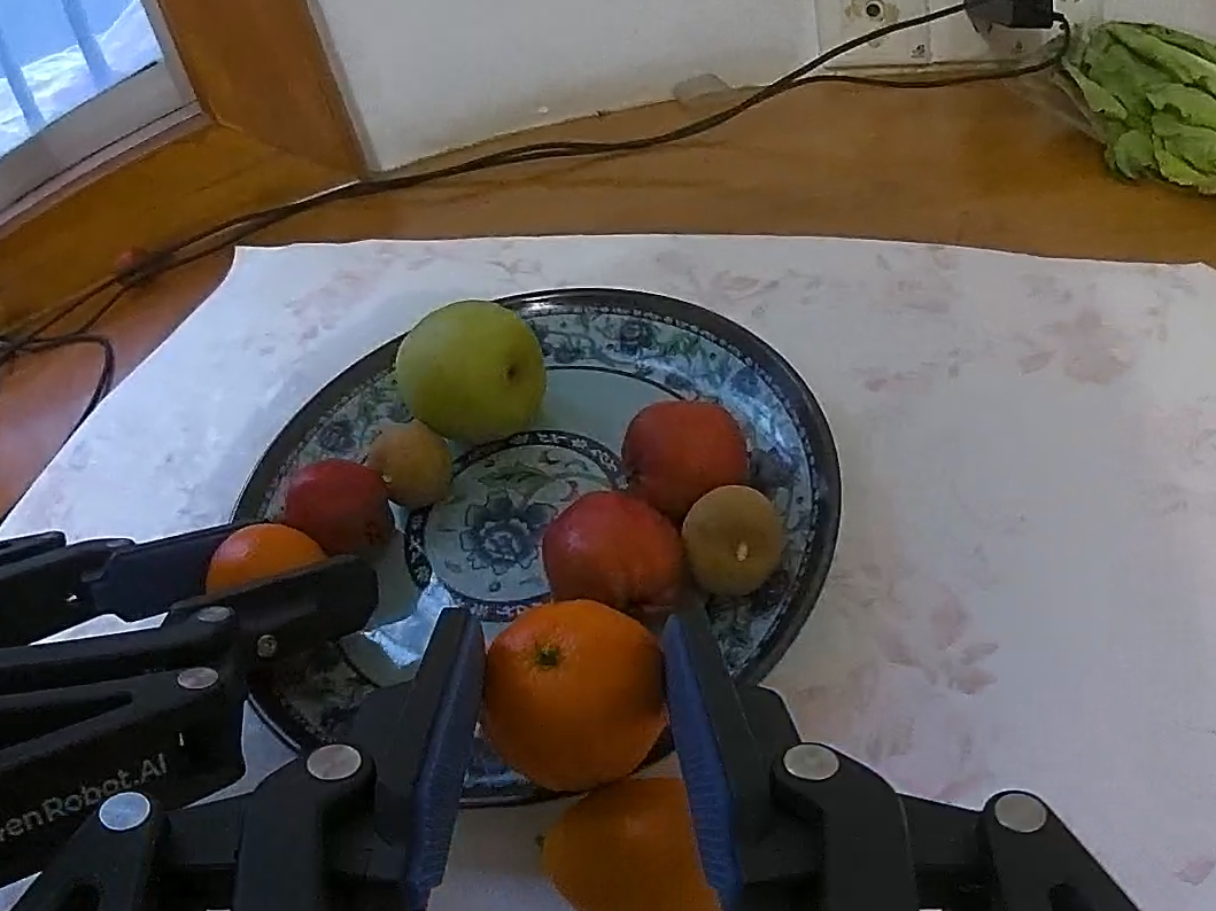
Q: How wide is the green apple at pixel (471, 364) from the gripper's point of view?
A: 1.7 in
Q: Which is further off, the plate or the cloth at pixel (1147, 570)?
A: the plate
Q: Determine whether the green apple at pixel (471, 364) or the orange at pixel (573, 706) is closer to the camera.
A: the orange
